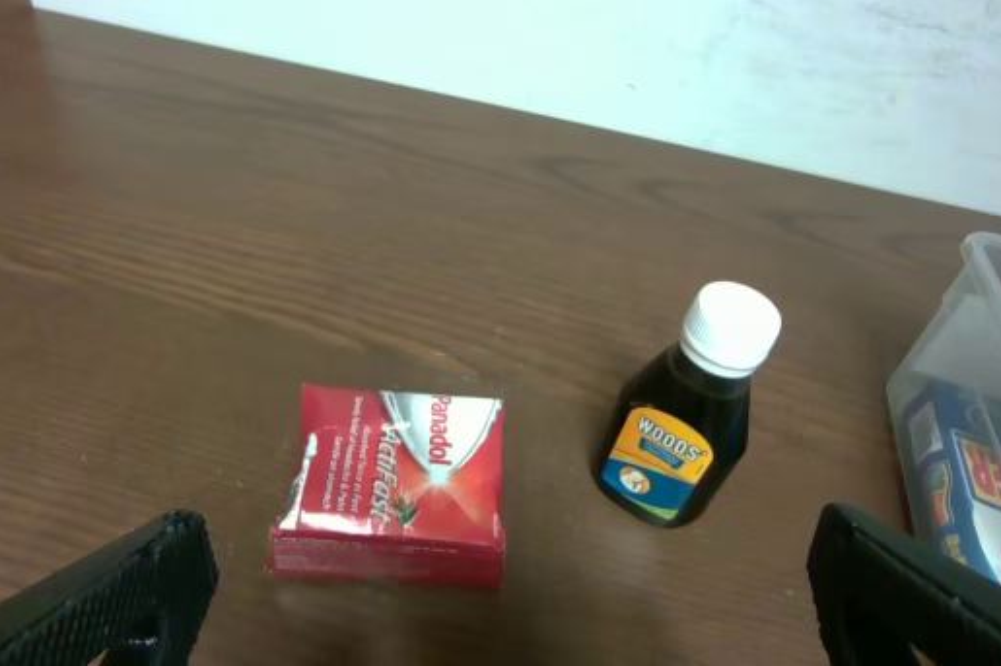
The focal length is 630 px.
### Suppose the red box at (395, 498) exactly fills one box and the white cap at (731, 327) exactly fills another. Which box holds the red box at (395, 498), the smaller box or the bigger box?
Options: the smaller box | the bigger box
the bigger box

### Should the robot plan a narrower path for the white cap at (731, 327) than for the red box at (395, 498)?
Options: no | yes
yes

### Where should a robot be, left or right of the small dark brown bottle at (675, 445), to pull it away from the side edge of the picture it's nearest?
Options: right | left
left

